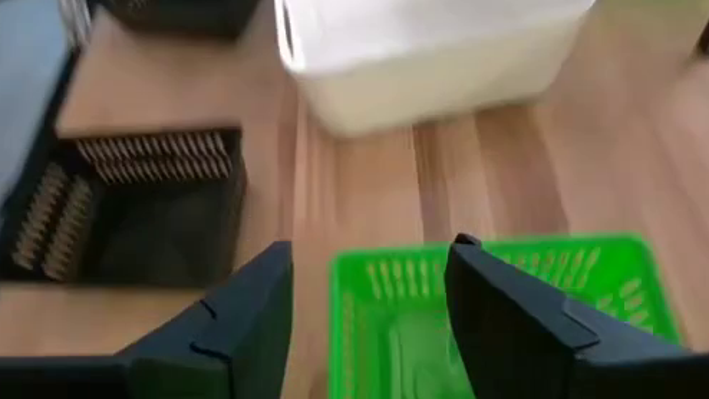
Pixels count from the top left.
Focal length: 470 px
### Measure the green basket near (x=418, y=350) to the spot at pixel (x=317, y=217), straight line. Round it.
~11 cm.

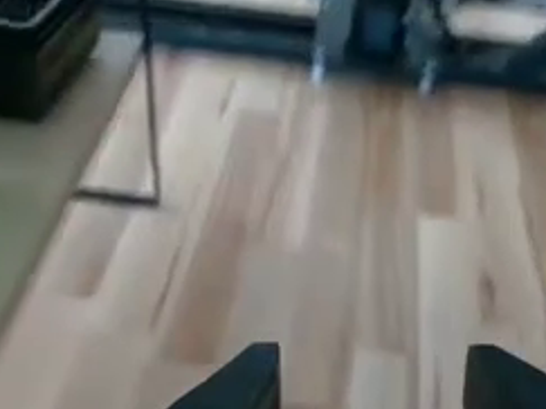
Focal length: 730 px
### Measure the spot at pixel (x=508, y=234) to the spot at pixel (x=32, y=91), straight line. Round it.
~38 cm.

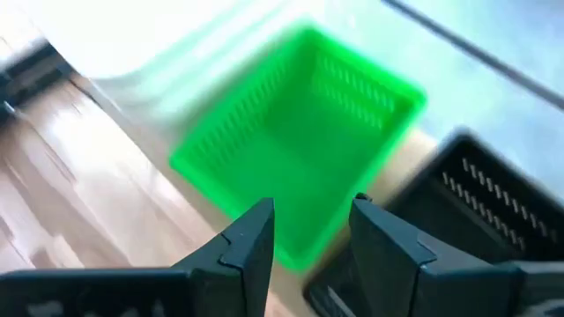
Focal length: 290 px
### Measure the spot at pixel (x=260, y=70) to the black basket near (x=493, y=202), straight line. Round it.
~20 cm.

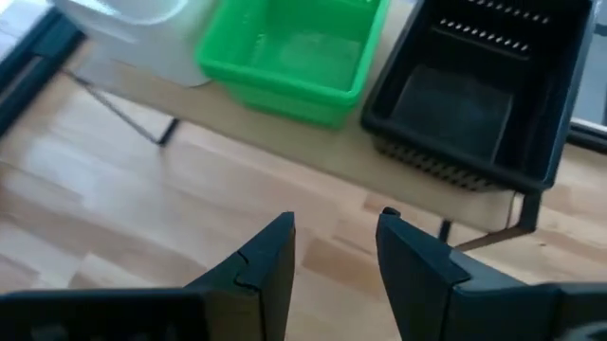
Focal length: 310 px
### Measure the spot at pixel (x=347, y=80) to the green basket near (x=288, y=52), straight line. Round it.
~7 cm.

